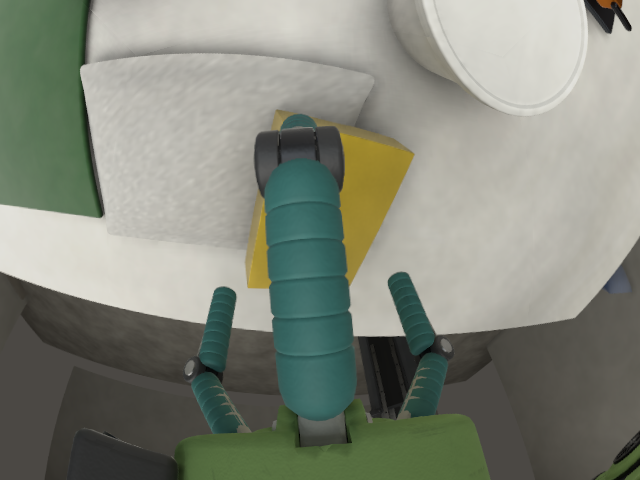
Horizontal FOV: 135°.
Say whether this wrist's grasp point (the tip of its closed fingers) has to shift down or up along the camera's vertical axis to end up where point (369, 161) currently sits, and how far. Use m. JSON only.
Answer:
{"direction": "up", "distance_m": 0.052}

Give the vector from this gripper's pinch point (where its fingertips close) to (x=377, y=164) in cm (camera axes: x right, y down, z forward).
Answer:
(4.2, -5.1, 3.1)

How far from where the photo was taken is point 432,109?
183 mm

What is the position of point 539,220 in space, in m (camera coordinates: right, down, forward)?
(0.279, -0.025, 0.266)

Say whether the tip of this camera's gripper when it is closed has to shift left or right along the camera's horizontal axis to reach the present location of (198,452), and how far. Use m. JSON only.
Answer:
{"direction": "left", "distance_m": 0.016}

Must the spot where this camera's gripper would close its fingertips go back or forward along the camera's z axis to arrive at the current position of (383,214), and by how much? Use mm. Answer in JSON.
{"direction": "forward", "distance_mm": 60}

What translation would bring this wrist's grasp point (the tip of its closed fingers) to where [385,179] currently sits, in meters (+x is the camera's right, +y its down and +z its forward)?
(0.049, -0.044, 0.041)

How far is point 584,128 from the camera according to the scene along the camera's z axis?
0.185 m

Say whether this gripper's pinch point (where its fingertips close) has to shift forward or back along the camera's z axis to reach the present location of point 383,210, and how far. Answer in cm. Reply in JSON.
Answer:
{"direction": "forward", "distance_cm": 5.8}

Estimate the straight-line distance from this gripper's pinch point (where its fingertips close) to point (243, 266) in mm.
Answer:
158

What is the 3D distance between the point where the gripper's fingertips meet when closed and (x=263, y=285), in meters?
0.090

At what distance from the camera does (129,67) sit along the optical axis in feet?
0.415

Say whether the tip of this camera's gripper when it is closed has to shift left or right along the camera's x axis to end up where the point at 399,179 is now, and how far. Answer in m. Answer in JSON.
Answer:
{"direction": "right", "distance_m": 0.060}

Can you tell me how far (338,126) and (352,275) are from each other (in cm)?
12.4

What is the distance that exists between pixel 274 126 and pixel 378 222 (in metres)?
0.100

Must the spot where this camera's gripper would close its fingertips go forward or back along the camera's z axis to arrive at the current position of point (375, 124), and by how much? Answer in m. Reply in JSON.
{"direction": "forward", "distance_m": 0.058}

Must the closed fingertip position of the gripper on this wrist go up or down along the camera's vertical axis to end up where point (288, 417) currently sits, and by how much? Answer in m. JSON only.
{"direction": "down", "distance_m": 0.028}

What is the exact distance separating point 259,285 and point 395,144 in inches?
5.67

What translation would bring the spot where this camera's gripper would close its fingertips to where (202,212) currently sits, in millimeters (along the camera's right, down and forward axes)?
(-83, -24, 58)

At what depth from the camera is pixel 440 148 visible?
20.5 centimetres
